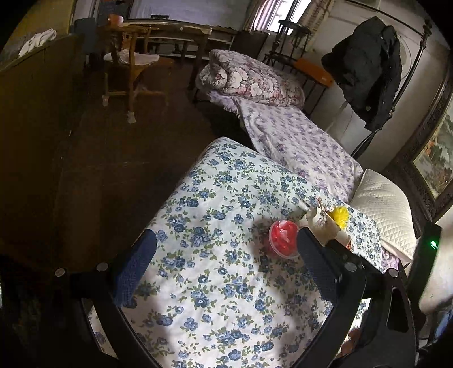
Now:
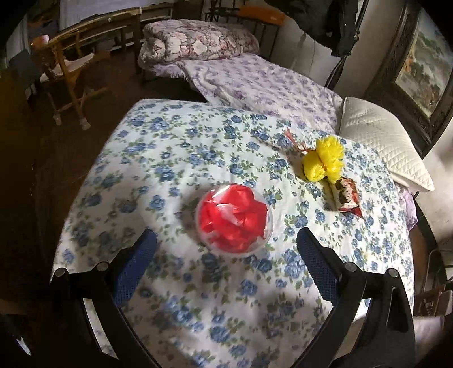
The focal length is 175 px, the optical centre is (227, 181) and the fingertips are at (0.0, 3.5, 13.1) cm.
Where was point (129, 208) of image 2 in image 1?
[219, 216]
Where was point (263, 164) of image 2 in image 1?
[299, 213]
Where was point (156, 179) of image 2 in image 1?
[239, 204]
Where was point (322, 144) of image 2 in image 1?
[337, 210]
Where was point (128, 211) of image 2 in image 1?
[219, 218]
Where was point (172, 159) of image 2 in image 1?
[249, 194]
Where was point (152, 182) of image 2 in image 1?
[236, 205]
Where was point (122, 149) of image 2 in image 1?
[214, 174]
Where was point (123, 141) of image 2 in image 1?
[214, 168]
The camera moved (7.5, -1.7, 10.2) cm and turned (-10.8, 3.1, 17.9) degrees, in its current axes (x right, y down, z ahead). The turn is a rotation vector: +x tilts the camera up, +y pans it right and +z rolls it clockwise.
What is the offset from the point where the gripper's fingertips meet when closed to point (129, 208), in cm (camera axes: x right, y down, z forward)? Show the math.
Match in image 1: (219, 216)
Lens distortion: too large to triangulate
Estimated depth: about 14.0 cm
Right of the camera: about -8.9 cm
Down from the camera: about 2.4 cm
From the fingertips = (right, down, depth) - fingertips = (-8.9, 2.4, 14.0) - (0.0, 3.5, 13.1) = (-8.9, -1.1, 0.9) cm
Between the fingers? no
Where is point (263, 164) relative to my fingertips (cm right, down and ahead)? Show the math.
Match in image 1: (299, 213)
Lens distortion: too large to triangulate
Estimated depth: about 19.2 cm
Right of the camera: about 4.1 cm
Down from the camera: about -1.9 cm
From the fingertips = (right, down, depth) - fingertips = (4.1, -1.9, 19.2) - (0.0, 3.5, 13.1) = (4.1, -5.4, 6.1) cm
Between the fingers? no
